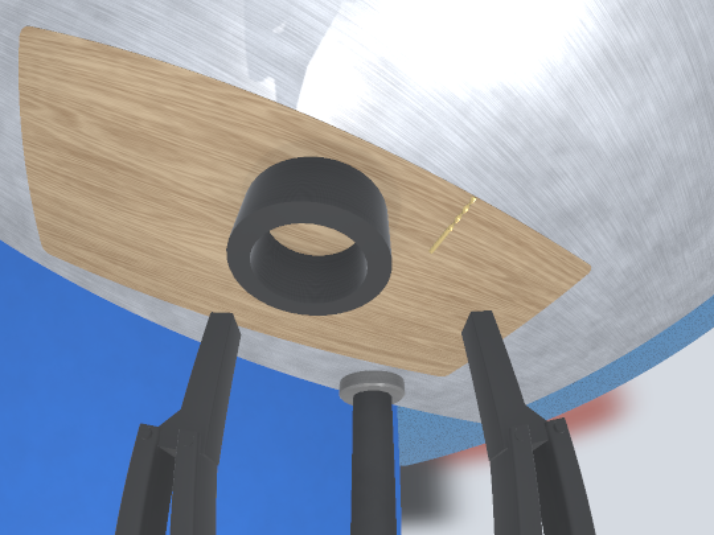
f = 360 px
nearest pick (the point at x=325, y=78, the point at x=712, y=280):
the point at x=325, y=78
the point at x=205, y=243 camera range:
0.277 m
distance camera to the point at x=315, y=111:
0.196 m
